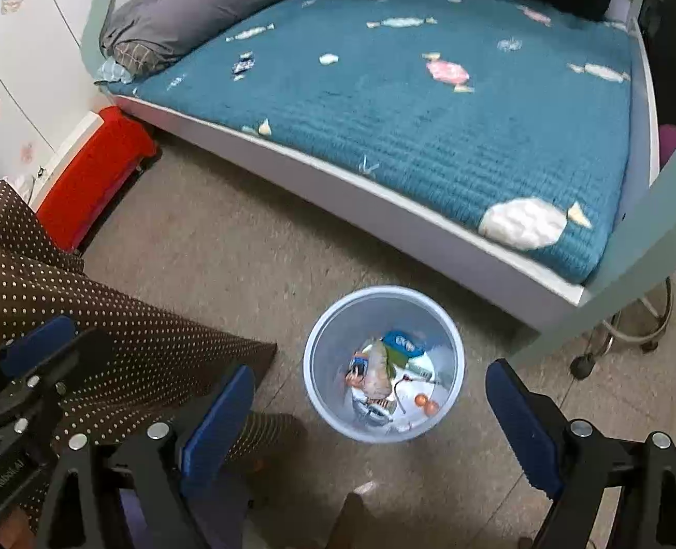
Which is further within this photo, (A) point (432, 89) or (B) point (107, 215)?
(B) point (107, 215)

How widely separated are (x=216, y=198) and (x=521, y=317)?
3.315 feet

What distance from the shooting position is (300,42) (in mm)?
654

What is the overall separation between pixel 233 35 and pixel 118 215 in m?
0.910

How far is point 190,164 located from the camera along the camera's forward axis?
1.193m

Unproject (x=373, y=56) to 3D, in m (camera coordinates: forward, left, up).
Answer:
(0.542, -0.061, 0.447)

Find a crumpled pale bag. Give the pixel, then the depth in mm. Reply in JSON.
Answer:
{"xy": [376, 372], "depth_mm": 690}

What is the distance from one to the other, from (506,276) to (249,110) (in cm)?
53.2

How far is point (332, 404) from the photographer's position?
1.736 feet

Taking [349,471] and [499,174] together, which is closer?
[499,174]

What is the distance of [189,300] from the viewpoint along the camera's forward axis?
0.911 meters

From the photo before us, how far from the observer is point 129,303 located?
34.8cm

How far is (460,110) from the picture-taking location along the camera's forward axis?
41.5 cm

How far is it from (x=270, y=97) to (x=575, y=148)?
1.775ft

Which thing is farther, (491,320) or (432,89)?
(491,320)

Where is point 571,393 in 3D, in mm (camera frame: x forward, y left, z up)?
(573, -547, -287)

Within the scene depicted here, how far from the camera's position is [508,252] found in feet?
1.116

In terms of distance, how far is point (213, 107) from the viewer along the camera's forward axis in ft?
1.957

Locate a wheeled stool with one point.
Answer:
(643, 331)
